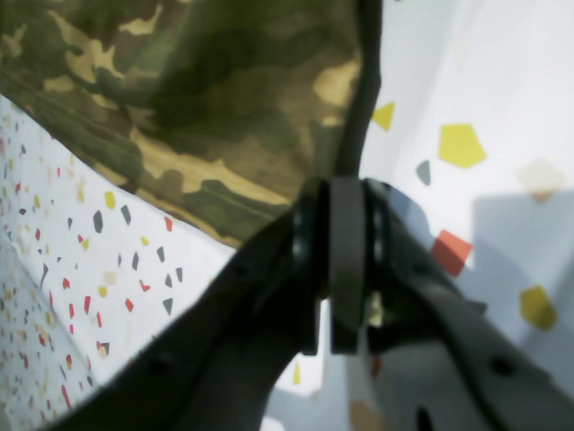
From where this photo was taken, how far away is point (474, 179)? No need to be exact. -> 92 millimetres, roughly.
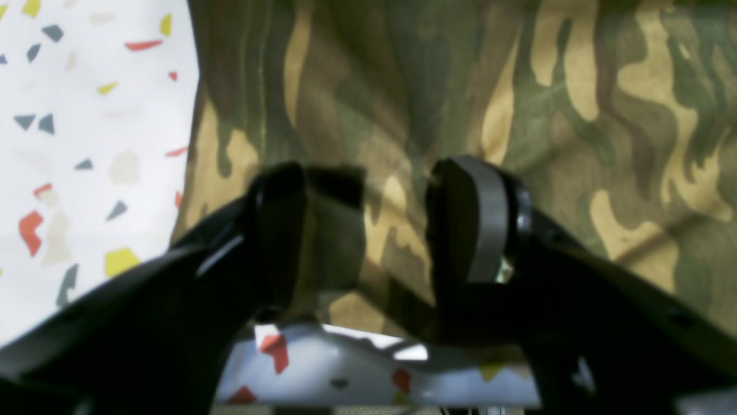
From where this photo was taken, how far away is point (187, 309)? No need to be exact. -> 67 millimetres, roughly.
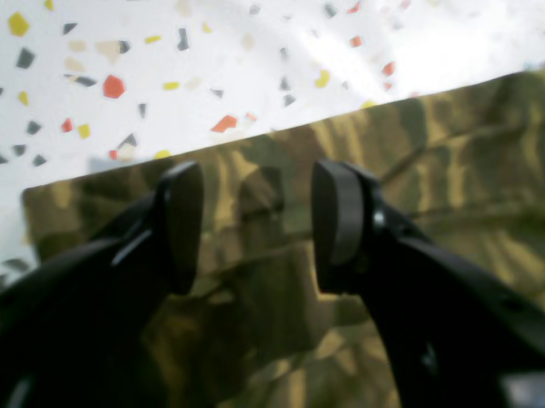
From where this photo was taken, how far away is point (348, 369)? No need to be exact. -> 162 millimetres, roughly.
